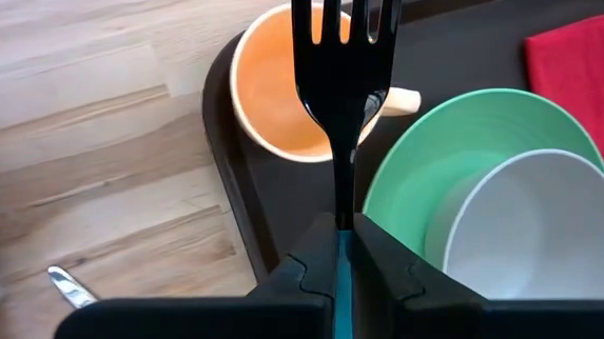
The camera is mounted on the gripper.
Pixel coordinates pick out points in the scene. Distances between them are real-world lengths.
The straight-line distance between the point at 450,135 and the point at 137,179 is 26cm.
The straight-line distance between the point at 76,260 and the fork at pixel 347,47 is 27cm.
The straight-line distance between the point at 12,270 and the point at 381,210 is 28cm.
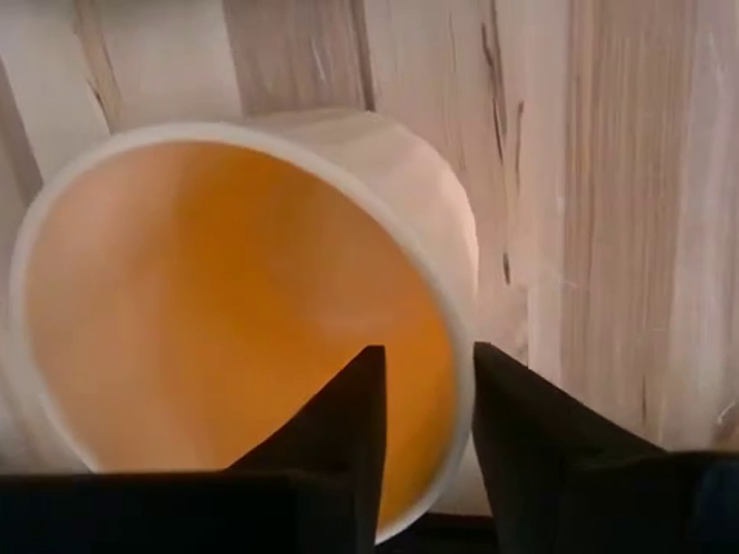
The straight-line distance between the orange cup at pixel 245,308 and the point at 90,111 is 9cm.
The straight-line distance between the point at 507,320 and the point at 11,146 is 19cm.
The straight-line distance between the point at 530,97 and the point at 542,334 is 8cm.
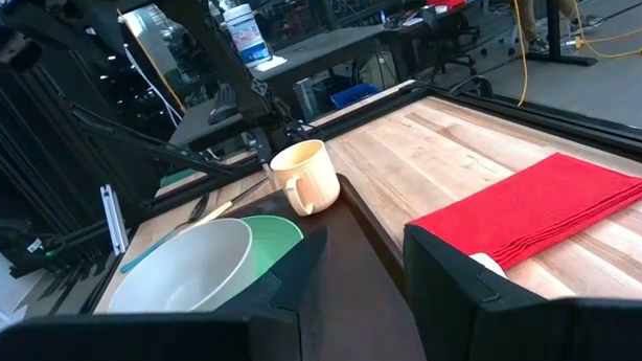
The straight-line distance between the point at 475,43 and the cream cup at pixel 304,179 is 372cm.
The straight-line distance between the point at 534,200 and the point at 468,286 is 37cm.
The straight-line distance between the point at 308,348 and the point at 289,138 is 72cm.
